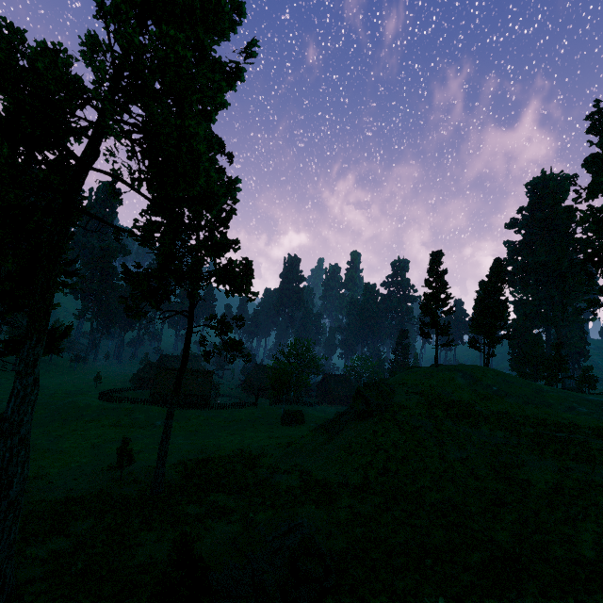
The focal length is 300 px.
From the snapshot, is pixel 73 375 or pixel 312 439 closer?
pixel 312 439

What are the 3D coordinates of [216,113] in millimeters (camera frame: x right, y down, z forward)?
(-4649, -10248, 16438)

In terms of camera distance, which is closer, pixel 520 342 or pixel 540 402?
pixel 540 402

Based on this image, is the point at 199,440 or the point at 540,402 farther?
the point at 199,440

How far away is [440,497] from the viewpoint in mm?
17812

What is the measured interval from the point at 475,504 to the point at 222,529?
14403 mm

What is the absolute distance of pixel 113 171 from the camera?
23094 millimetres

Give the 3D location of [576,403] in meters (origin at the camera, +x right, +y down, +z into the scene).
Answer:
(29.66, 11.04, 32.56)

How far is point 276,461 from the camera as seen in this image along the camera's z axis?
29109 mm

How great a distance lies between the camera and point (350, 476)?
71.9ft

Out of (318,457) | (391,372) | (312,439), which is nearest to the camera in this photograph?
(318,457)

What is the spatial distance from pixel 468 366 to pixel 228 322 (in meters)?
33.1

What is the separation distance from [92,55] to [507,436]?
37.2 metres

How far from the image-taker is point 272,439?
38.0 meters

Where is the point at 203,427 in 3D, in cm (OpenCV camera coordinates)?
(-1601, 2046, 4903)

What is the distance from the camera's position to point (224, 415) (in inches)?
2191

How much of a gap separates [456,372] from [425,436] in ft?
60.3

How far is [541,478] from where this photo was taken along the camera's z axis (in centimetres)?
1838

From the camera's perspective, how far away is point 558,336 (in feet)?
237

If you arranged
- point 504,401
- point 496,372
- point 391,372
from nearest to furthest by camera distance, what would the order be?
point 504,401
point 496,372
point 391,372

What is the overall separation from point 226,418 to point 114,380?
42.3 m

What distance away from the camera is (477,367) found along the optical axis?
40844 mm

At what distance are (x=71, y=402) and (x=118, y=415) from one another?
1038cm
